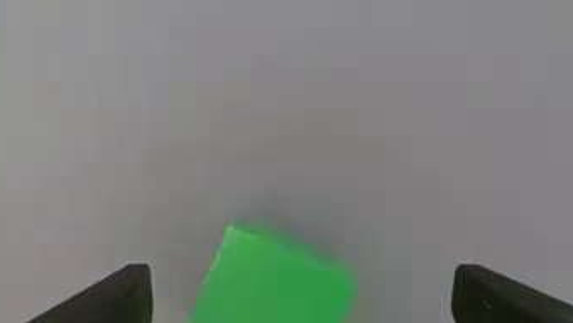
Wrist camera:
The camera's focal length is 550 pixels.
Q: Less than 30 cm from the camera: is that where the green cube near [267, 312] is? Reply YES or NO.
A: YES.
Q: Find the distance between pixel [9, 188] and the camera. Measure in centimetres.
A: 14.3 cm or so.
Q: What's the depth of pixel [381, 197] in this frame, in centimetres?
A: I'd say 14.5 cm.
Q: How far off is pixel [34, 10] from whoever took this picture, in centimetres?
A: About 14.5 cm.
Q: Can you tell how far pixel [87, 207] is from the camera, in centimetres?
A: It's 14.3 cm away.
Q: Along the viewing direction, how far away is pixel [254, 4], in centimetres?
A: That's 14.6 cm.
